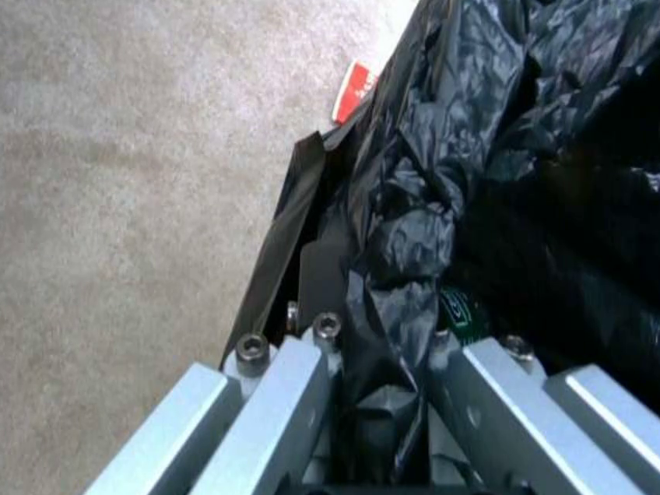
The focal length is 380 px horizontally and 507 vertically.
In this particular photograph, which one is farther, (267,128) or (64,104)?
(267,128)

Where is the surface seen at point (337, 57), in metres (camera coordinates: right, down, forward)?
(0.015, -0.304, 0.805)

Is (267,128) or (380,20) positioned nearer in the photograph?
(267,128)

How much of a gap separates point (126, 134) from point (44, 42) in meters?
0.136

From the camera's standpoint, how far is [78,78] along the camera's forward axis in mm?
494

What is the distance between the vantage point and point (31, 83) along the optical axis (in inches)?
18.08

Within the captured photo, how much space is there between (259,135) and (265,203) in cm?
9.5

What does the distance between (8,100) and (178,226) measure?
0.221 metres

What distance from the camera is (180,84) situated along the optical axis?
0.577m

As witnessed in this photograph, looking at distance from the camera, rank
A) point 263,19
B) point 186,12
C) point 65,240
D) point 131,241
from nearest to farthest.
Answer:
point 65,240
point 131,241
point 186,12
point 263,19

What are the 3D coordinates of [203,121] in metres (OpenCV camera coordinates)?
(-0.194, -0.145, 0.576)

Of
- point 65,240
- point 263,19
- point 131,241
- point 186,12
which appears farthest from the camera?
point 263,19

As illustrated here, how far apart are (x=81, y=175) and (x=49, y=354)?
0.166 metres

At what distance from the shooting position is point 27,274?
0.395m

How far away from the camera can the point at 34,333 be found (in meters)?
0.385

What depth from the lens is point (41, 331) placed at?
0.388 metres

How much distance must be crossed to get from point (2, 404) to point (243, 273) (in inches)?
10.71

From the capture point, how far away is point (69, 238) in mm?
428

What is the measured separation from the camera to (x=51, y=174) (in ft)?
1.439

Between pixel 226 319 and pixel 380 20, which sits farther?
pixel 380 20

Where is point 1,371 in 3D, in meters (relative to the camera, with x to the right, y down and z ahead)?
(-0.319, 0.090, 0.361)

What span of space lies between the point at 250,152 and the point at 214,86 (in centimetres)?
10.2

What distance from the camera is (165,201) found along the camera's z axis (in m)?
0.503
